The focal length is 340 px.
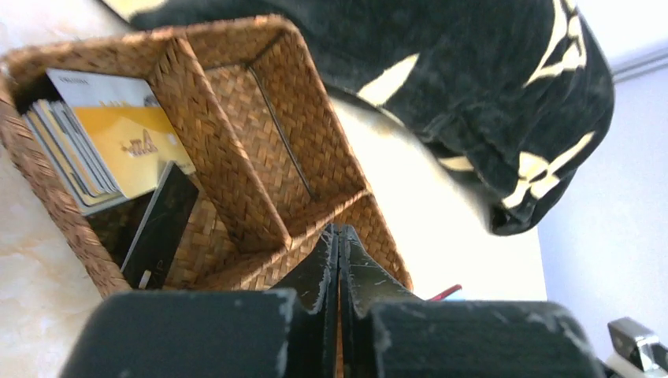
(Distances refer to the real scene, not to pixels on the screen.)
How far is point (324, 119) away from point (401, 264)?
0.477ft

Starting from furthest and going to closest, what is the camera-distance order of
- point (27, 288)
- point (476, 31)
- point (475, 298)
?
point (475, 298) → point (476, 31) → point (27, 288)

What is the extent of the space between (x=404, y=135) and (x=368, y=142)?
0.08 meters

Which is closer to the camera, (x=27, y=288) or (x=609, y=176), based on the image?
(x=27, y=288)

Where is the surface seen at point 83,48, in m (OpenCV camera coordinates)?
(-0.126, -0.069, 0.165)

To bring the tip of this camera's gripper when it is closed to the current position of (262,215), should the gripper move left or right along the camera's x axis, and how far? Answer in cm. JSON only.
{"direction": "left", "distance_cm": 5.2}

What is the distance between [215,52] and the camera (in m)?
0.25

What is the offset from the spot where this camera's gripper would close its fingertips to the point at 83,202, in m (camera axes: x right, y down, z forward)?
(-0.127, -0.013, 0.017)

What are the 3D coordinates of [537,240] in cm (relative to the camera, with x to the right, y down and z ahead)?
(43.7, 11.4, 74.6)

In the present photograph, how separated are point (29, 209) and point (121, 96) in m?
0.09

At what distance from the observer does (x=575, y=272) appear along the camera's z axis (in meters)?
0.77

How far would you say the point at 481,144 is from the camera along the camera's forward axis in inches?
17.12

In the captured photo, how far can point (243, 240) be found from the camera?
0.27 meters

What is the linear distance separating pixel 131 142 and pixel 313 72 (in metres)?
0.14

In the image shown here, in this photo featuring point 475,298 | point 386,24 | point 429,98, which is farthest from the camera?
point 475,298

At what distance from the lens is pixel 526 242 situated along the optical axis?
697 mm

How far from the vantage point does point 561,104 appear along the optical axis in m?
0.41

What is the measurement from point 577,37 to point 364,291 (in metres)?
0.43

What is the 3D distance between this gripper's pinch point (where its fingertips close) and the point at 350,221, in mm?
176

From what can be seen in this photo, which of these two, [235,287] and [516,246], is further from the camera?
[516,246]

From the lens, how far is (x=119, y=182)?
0.607ft

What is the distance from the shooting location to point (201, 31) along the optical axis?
0.21m

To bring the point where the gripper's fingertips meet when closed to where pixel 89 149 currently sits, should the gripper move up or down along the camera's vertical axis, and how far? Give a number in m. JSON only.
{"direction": "up", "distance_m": 0.040}

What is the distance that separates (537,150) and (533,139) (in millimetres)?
25

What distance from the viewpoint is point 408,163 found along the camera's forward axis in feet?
1.53

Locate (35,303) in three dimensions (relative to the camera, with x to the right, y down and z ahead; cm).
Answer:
(-17.6, 6.6, 19.5)

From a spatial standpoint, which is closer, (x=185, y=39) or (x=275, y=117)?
(x=185, y=39)
